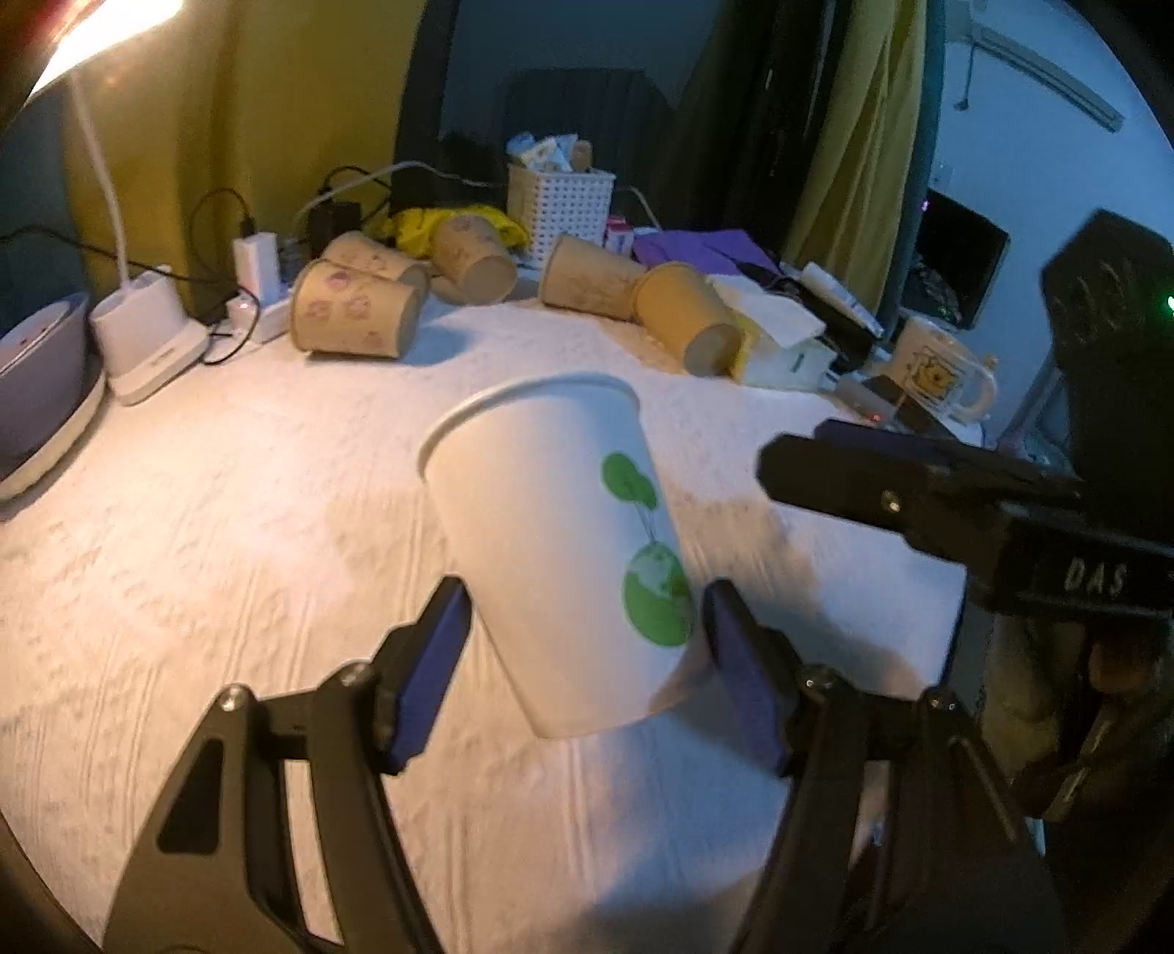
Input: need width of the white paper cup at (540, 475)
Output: around 5.5 cm
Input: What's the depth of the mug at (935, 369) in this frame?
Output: around 34.8 cm
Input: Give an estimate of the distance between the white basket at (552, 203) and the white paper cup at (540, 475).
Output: around 42.8 cm
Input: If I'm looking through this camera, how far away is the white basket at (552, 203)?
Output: around 41.9 cm
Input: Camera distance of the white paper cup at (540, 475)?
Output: around 10.6 cm
